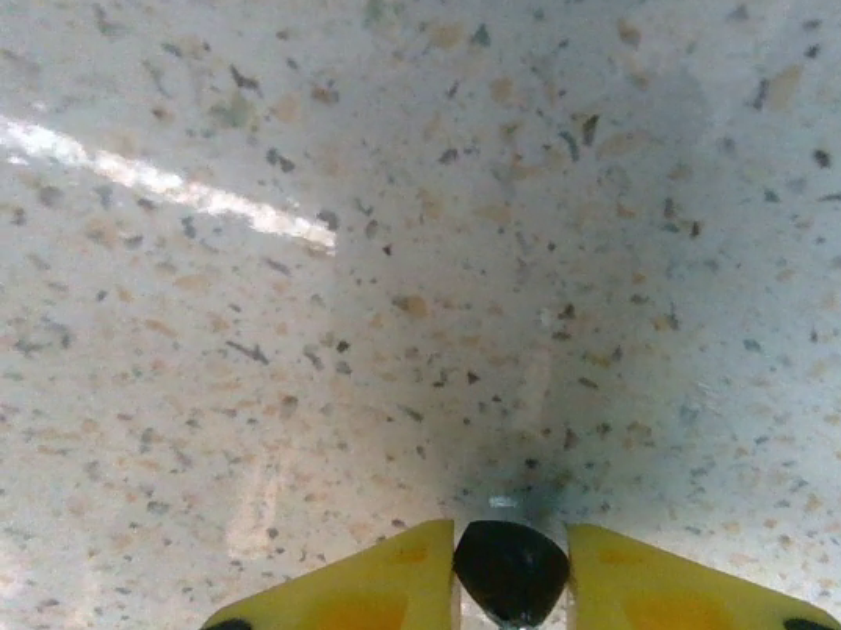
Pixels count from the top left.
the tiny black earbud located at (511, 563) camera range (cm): 8.3
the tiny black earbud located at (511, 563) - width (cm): 1.6
